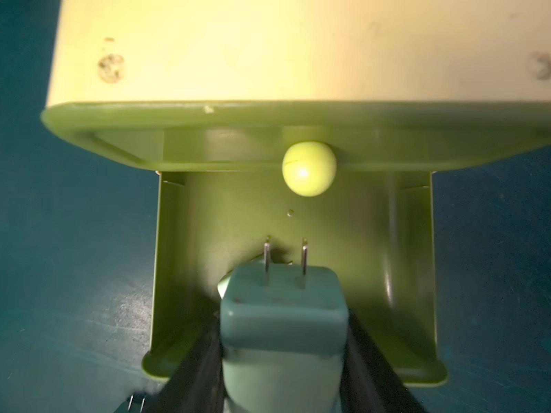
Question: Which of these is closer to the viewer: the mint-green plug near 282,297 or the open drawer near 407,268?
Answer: The mint-green plug.

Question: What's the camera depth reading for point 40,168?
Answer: 29.5 cm.

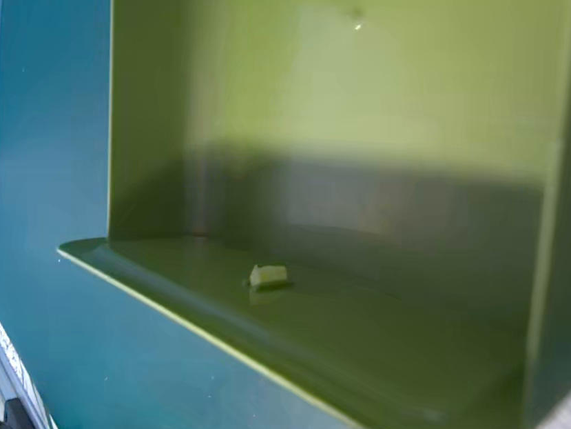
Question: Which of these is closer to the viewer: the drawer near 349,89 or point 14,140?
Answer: The drawer near 349,89.

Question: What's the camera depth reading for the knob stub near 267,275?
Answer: 15.0 cm.

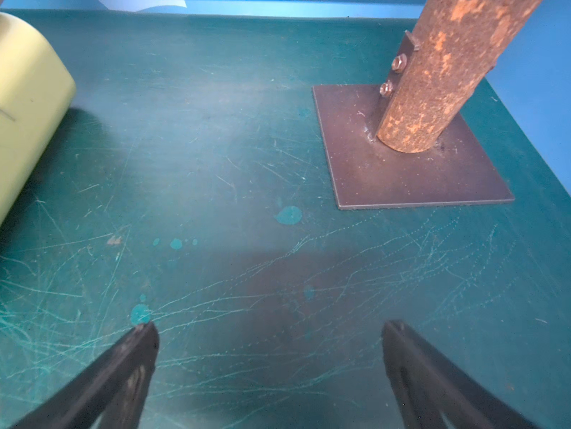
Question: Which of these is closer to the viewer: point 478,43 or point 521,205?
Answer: Point 478,43.

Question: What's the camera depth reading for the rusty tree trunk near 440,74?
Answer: 18.4 cm.

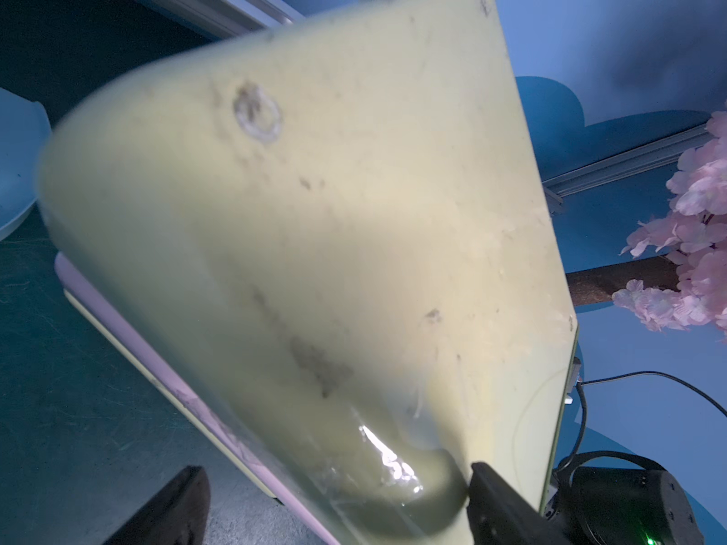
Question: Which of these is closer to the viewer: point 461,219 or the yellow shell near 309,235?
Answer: The yellow shell near 309,235.

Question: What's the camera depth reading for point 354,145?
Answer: 6.6 cm.

